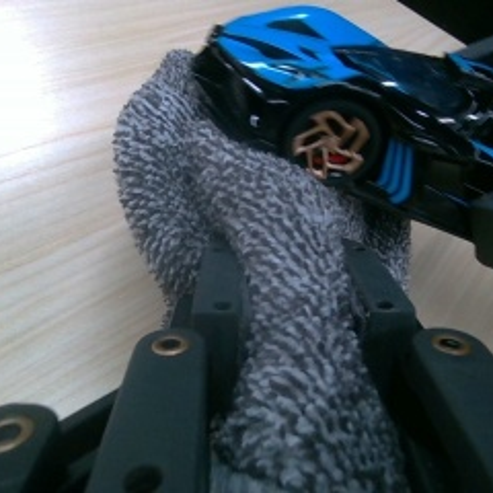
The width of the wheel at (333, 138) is 0.8 inches.
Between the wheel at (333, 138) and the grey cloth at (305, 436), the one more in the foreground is the grey cloth.
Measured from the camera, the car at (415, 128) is 4.0 inches away.
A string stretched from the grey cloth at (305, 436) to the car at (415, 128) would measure 3.0 inches.
